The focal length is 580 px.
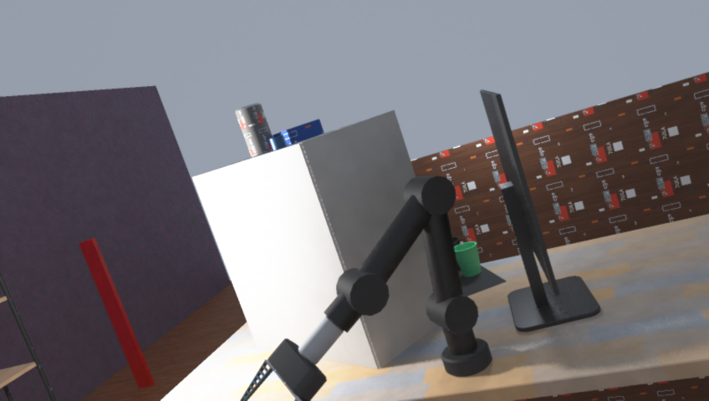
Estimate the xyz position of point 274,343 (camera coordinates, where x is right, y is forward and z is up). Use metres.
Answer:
(-0.211, 1.523, -0.379)

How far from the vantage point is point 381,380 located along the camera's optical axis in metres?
1.163

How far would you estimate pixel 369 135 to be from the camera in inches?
49.74

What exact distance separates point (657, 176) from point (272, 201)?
1.218 m

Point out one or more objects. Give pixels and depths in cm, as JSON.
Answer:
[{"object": "can", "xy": [255, 129], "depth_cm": 139.1}, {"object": "cup", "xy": [468, 258], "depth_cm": 157.1}, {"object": "monitor", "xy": [522, 299], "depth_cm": 129.6}, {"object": "box", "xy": [302, 132], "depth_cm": 137.0}]

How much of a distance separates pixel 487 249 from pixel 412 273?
2.502 feet

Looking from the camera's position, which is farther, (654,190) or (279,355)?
(654,190)

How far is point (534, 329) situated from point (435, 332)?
0.777ft

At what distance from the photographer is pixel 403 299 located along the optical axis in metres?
1.278

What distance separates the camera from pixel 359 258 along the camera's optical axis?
1209 millimetres

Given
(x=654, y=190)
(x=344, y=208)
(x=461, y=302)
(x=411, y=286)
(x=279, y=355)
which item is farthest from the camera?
(x=654, y=190)

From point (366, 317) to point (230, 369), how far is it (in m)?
0.501

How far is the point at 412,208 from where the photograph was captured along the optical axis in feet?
3.377

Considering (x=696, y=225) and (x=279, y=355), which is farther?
(x=696, y=225)

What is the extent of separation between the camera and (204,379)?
1.497 meters

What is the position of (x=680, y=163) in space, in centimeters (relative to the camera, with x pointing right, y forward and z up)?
(98.8, 174.5, 11.3)

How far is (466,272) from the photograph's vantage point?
1.590 metres

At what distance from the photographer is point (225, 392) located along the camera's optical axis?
137.0cm
